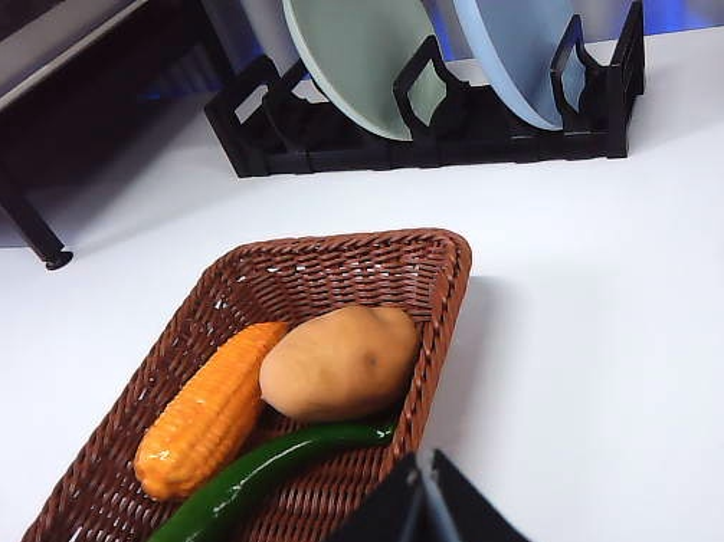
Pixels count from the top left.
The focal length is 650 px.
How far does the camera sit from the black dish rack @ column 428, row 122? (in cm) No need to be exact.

63 cm

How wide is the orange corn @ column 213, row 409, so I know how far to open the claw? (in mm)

48 mm

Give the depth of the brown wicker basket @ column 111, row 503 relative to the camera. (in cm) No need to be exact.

36 cm

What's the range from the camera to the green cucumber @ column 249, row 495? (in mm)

348 mm

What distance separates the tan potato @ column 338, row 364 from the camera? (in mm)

345 mm

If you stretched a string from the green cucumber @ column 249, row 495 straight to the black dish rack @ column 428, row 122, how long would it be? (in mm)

418 mm

